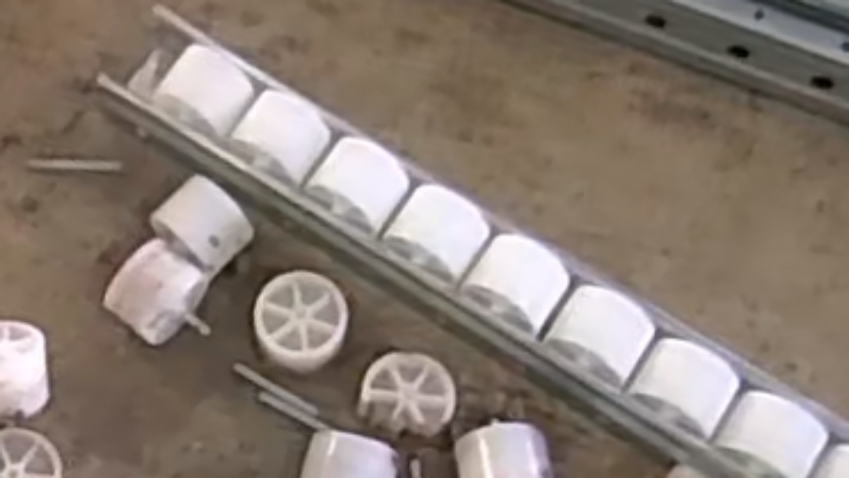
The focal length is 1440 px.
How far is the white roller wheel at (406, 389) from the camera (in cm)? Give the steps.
Edge pixels: (357, 396), (458, 396)
Real size ≈ 3.9 cm
Apparent size = 458 - 357 = 101 px
Distance = focal length * real size / apparent size = 1440 * 3.9 / 101 = 55.6 cm
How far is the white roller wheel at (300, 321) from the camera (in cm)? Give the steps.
Edge pixels: (300, 269), (300, 374)
Real size ≈ 4.1 cm
Apparent size = 374 - 269 = 105 px
Distance = focal length * real size / apparent size = 1440 * 4.1 / 105 = 56.2 cm
